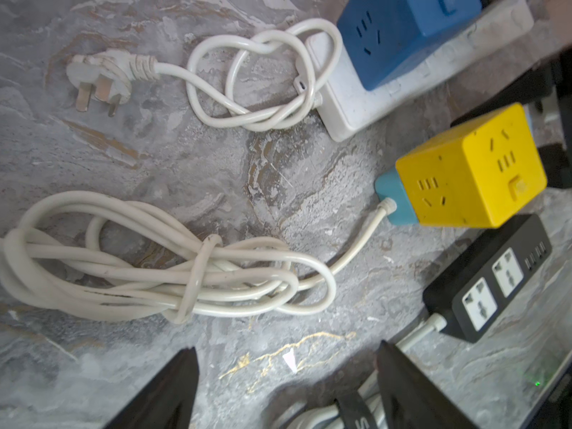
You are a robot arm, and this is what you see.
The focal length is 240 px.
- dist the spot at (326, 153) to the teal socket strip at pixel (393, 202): 7.3 cm
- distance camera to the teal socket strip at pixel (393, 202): 21.7 cm
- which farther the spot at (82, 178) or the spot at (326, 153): The spot at (326, 153)
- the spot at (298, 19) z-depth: 22.5 cm
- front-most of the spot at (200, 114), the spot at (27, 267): The spot at (27, 267)
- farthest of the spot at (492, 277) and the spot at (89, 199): The spot at (492, 277)
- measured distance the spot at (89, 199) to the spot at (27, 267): 4.6 cm
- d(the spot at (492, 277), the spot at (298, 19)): 29.2 cm
